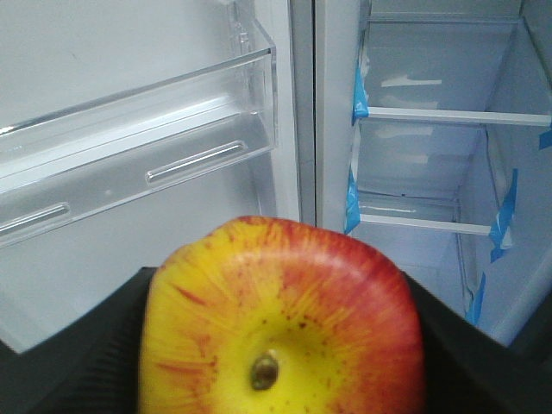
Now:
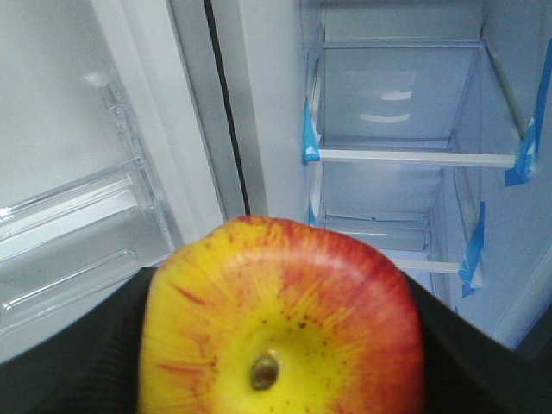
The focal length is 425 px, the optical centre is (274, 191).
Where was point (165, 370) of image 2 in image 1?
on the gripper
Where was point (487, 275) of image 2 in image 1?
[518, 236]
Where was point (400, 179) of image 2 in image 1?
[432, 155]
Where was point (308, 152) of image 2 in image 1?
[357, 108]
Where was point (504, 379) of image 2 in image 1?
on the gripper
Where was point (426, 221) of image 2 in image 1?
[455, 198]
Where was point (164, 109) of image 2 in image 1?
[272, 27]
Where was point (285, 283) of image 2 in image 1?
moved
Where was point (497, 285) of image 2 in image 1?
[527, 242]
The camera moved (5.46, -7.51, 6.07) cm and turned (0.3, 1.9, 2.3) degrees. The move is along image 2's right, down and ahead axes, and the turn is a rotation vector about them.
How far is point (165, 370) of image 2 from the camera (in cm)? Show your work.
In image 1: it moves with the camera, so can't triangulate
Estimated depth ≈ 6.9 cm
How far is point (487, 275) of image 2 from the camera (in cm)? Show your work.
In image 1: (518, 236)
Lens distortion: small
Without the rotation = (518, 236) rotated by (-0.3, -1.9, -2.3) degrees = (501, 228)
Parallax in y = 228 − 275 = -47 px
Pixels from centre = 228 − 191 = 37 px
Depth = (focal length × move down − pixels from centre × move ahead) / parallax = (425 × (-7.51) − 37 × 6.07) / (-47) = (-3191.75 − 224.59) / (-47) = -3416.34 / (-47) = 72.7 cm
